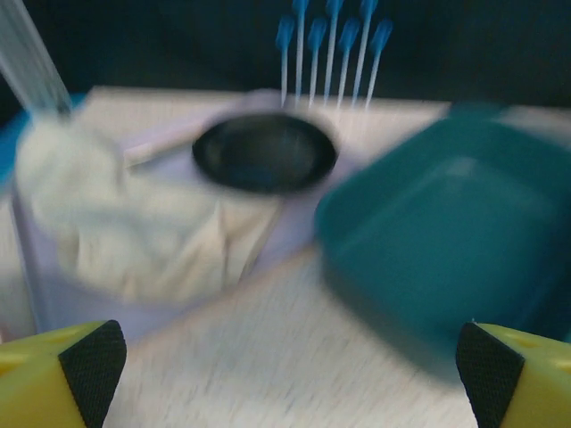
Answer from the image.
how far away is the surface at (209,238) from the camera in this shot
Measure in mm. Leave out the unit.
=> 254
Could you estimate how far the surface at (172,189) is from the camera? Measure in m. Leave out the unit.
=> 0.313
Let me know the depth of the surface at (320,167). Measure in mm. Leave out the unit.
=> 341
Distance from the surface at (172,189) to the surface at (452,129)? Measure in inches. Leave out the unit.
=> 10.7
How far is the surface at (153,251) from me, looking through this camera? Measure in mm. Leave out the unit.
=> 258
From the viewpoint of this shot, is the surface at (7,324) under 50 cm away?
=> yes
